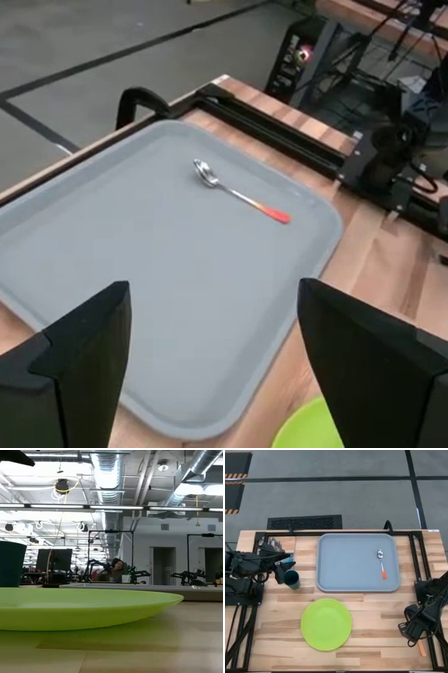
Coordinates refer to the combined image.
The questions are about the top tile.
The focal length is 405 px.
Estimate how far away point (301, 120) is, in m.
0.883
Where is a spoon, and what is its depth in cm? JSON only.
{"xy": [239, 194], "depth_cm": 65.0}
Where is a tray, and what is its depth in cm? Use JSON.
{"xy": [86, 237], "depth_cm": 52.5}
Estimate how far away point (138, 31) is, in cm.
320.3
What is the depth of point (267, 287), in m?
0.536
